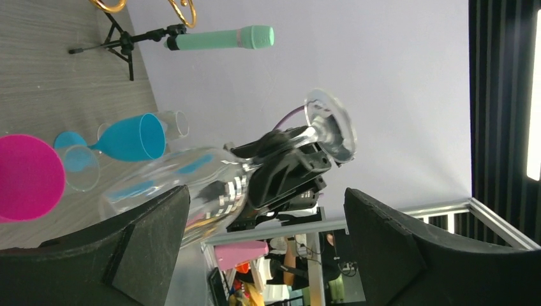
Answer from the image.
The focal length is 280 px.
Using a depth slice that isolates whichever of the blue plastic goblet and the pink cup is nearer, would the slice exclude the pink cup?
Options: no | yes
no
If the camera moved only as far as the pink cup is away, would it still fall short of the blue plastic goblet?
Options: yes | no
yes
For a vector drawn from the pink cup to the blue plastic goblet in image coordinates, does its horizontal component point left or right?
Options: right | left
right
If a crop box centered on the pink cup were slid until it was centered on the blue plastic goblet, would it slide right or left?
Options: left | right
right
